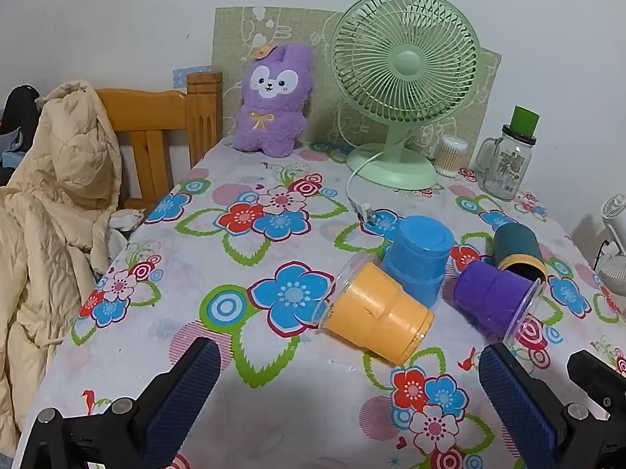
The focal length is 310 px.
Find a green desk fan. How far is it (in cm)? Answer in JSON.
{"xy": [404, 57], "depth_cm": 35.3}
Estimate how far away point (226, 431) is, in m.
0.184
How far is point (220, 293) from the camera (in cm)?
28.4
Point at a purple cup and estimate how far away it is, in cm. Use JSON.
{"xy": [497, 298], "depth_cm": 26.9}
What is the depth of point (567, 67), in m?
0.502
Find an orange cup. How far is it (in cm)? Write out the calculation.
Pixel: (370, 309)
Edge pixels: (359, 346), (395, 281)
Size in pixels = √((395 - 359)² + (346 - 281)²) = 74 px
Actual size ≈ 5.9 cm
Distance = focal length · actual size / size in pixels = 310 · 5.9 / 74 = 24.7 cm
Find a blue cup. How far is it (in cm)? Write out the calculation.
Pixel: (415, 259)
Edge pixels: (386, 249), (445, 267)
Size in pixels = √((445 - 386)² + (267 - 249)²) = 62 px
Actual size ≈ 5.6 cm
Distance = focal length · actual size / size in pixels = 310 · 5.6 / 62 = 28.0 cm
